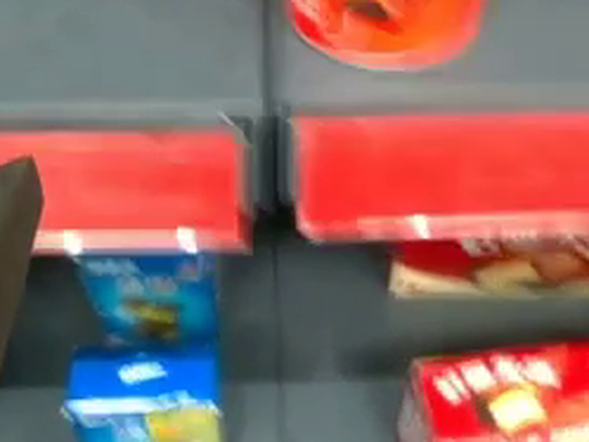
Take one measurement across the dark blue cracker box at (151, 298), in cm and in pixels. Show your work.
True size: about 9.7 cm
Edges: (92, 300), (217, 297)
Apparent size = sqrt((217 - 92)^2 + (300 - 297)^2) = 125 px
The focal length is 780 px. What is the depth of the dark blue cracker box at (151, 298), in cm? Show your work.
Depth = focal length * true size / apparent size = 780 * 9.7 / 125 = 60.5 cm
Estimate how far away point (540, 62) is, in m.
0.27
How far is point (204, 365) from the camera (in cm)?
51.2
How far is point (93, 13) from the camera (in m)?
0.29
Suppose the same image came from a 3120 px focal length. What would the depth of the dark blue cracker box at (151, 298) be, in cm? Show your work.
Depth = focal length * true size / apparent size = 3120 * 9.7 / 125 = 242.1 cm
